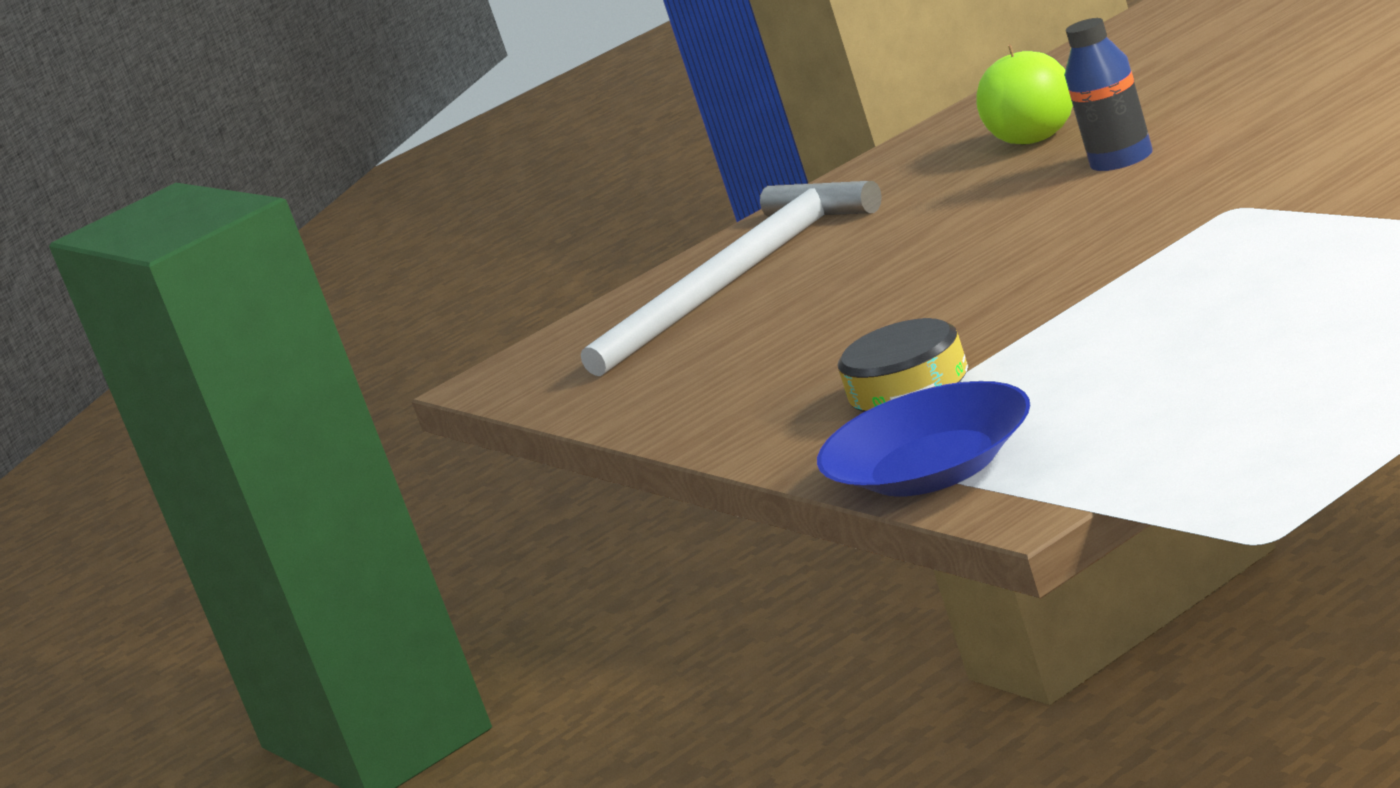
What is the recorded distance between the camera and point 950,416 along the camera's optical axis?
6.163ft

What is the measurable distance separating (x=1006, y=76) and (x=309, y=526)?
1451 mm

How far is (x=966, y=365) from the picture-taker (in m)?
1.96

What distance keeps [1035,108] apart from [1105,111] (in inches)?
4.46

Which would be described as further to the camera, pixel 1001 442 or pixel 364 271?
pixel 364 271

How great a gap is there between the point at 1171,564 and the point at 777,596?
627 mm

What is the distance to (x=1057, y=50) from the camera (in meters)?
2.61

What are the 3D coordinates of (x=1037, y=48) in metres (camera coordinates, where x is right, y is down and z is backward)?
(0.373, -0.382, -3.173)

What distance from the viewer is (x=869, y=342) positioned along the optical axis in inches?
77.85

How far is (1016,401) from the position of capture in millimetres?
1838

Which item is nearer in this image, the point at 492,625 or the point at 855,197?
the point at 855,197

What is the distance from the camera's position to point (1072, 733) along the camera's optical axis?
127.31 inches

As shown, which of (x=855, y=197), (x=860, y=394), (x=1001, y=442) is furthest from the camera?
(x=855, y=197)

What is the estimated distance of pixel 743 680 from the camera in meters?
3.62

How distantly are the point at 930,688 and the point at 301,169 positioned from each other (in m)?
3.27

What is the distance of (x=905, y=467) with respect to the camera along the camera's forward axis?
1.84 meters

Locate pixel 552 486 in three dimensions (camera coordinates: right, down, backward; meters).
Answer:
(-0.228, 0.143, -4.436)
